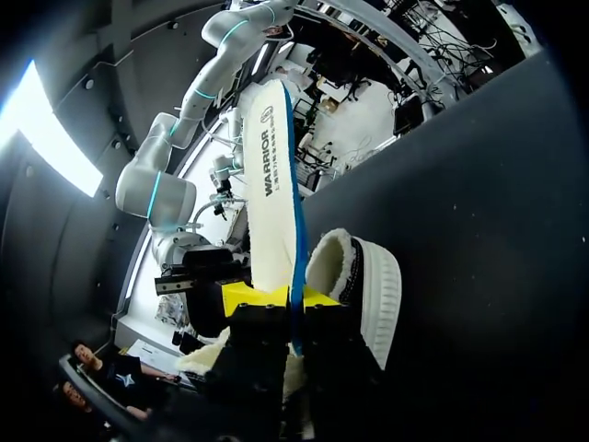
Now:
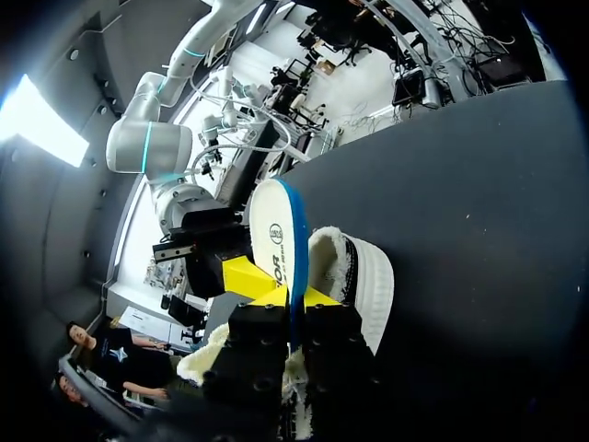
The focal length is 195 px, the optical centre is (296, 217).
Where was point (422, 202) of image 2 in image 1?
[413, 209]
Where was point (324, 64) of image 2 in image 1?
[328, 102]
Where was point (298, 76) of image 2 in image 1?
[304, 116]
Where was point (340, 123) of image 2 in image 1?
[347, 160]
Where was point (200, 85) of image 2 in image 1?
[210, 126]
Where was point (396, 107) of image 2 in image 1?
[397, 136]
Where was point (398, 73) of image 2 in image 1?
[396, 102]
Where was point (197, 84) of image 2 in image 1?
[208, 125]
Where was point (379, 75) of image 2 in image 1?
[380, 108]
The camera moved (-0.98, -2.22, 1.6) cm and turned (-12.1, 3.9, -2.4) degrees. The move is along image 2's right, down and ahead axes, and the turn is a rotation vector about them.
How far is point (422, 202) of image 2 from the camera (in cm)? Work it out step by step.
Match in image 1: (413, 209)
Lens distortion: too large to triangulate
Depth ≈ 13.5 cm
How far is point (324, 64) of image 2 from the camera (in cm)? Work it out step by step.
Match in image 1: (328, 102)
Lens distortion: too large to triangulate
Depth ≈ 314.7 cm
